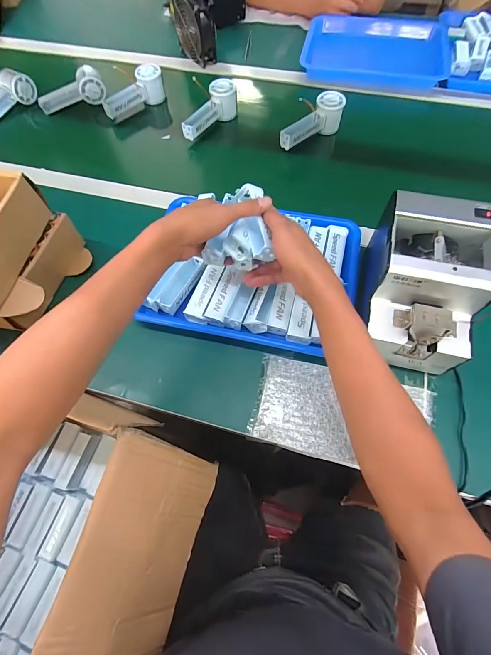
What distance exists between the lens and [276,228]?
0.376 metres

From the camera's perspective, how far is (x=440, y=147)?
33.23 inches

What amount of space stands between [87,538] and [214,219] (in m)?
0.346

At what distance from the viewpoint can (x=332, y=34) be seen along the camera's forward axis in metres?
0.832

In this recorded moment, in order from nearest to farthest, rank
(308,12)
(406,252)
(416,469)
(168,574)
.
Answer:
(416,469) < (168,574) < (406,252) < (308,12)

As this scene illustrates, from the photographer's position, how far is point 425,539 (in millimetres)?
271

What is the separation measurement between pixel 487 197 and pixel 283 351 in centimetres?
84.4

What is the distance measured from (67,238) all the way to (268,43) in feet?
2.501

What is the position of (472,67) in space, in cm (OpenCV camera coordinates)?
(52.0, -59.3, 73.9)

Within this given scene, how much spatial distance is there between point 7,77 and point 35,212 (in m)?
0.515

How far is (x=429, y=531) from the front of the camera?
0.270 m

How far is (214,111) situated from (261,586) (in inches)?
33.95

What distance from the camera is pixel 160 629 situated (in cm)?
36.7

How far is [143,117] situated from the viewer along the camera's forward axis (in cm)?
78.5

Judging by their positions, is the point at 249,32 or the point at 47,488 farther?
the point at 249,32

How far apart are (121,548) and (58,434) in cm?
40.7

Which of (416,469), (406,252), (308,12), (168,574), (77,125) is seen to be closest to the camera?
(416,469)

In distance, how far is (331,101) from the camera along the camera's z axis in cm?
64.3

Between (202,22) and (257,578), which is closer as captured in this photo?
(257,578)

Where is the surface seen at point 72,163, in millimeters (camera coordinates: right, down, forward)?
(-481, -457, 899)

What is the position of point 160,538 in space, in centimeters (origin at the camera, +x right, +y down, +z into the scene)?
(-9.6, 23.8, 36.4)

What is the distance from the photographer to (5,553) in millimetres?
563

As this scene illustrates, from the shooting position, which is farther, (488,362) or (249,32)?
(249,32)
